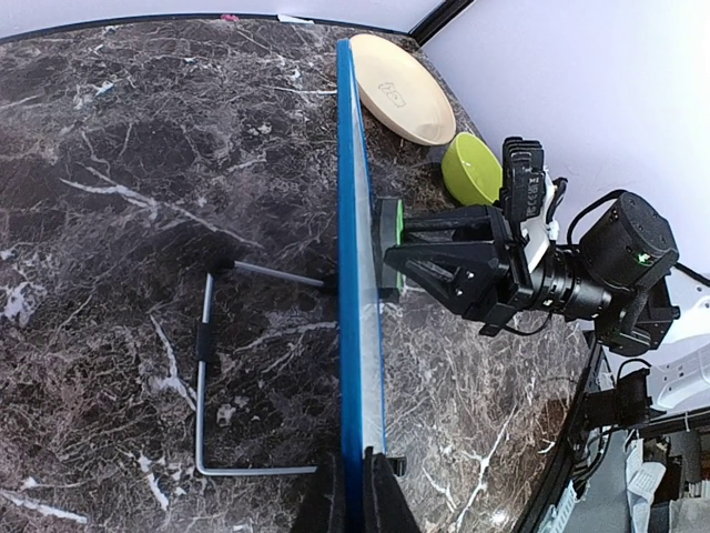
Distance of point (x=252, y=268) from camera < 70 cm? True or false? True.
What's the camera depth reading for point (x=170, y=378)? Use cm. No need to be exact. ~23 cm.
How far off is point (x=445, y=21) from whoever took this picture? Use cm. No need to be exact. ~66 cm.
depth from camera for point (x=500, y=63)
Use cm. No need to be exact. ~63 cm.
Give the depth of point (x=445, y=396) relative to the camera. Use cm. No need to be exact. ~36 cm.
